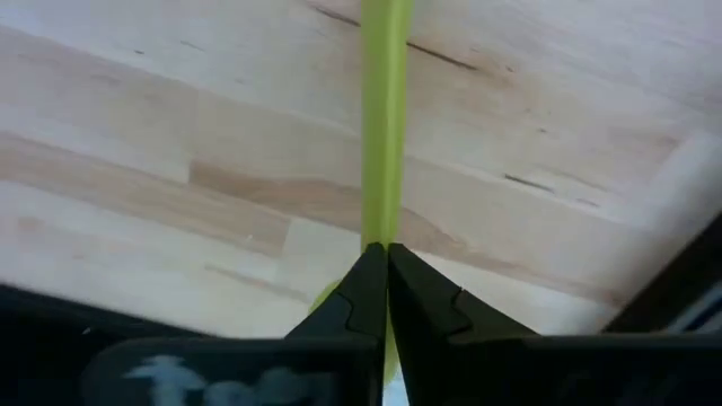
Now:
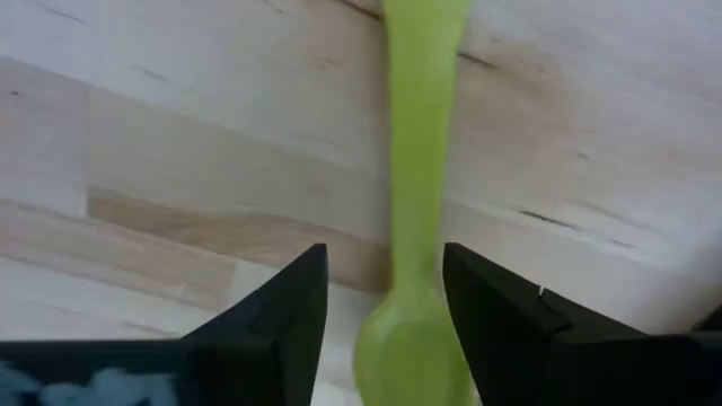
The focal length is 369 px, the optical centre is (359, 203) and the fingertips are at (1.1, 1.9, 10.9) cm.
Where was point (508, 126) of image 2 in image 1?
[487, 111]
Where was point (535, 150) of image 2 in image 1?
[508, 128]
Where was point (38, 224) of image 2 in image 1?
[154, 189]
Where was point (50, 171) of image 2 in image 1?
[166, 150]
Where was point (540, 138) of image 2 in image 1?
[511, 119]
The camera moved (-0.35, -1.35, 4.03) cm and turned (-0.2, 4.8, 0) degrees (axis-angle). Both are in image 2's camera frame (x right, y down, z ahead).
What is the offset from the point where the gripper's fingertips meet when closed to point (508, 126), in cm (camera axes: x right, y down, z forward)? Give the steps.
Same point in image 1: (487, 111)
Lens distortion: small
Corrected for the turn = (487, 111) rotated by (0.2, -4.8, 0) degrees = (453, 112)
Disparity in x = 453 - 508 = -55 px
Pixels from centre = 453 - 359 = 94 px
Depth = (focal length × move right - pixels from centre × move ahead) / disparity = (369 × (-0.35) - 94 × 4.03) / (-55) = (-129.15 - 378.82) / (-55) = -507.97 / (-55) = 9.2 cm
Right of the camera = (x - centre x) × depth / focal length = (508 - 359) × 9.2 / 369 = 3.7 cm
Down from the camera = (y - centre y) × depth / focal length = (126 - 203) × 9.2 / 369 = -1.9 cm
Offset = (right, down, depth) - fingertips = (3.7, -1.9, 9.2) - (1.1, 1.9, 10.9) = (2.6, -3.8, -1.7) cm
Is that point where the fingertips would close? no
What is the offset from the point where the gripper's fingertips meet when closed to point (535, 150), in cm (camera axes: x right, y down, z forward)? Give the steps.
Same point in image 1: (508, 128)
Lens distortion: small
Corrected for the turn = (508, 128) rotated by (0.2, -4.8, 0) degrees = (473, 129)
Disparity in x = 473 - 535 = -62 px
Pixels from centre = 473 - 359 = 114 px
Depth = (focal length × move right - pixels from centre × move ahead) / disparity = (369 × (-0.35) - 114 × 4.03) / (-62) = (-129.15 - 459.42) / (-62) = -588.57 / (-62) = 9.5 cm
Right of the camera = (x - centre x) × depth / focal length = (535 - 359) × 9.5 / 369 = 4.5 cm
Down from the camera = (y - centre y) × depth / focal length = (150 - 203) × 9.5 / 369 = -1.4 cm
Offset = (right, down, depth) - fingertips = (4.5, -1.4, 9.5) - (1.1, 1.9, 10.9) = (3.4, -3.3, -1.4) cm
Is that point where the fingertips would close? no
